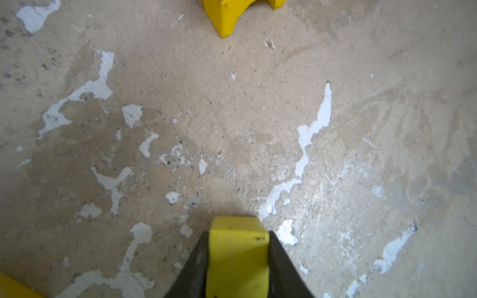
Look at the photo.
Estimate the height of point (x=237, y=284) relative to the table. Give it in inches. 1.2
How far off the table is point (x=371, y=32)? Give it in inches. 0.0
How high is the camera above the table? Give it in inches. 4.6
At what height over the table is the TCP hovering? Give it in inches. 0.6
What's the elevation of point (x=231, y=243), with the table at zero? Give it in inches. 1.2
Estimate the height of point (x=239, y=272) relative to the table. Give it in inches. 1.2
